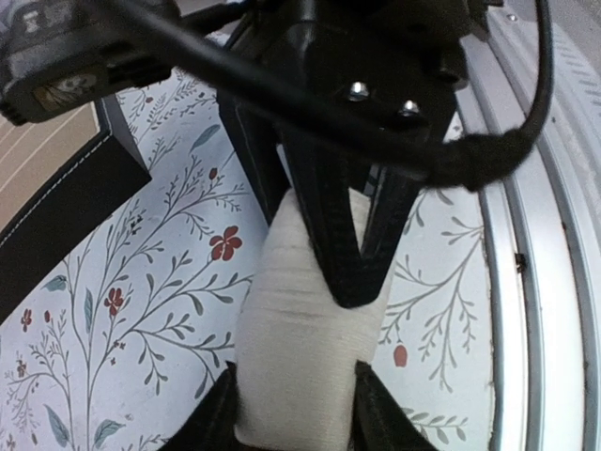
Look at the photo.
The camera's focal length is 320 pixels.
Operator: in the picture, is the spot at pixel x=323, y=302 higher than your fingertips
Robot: yes
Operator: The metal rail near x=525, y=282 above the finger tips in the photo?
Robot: yes
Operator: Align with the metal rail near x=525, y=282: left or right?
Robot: right
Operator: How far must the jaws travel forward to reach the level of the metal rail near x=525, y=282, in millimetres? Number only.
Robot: 25
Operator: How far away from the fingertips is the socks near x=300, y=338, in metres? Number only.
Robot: 0.022
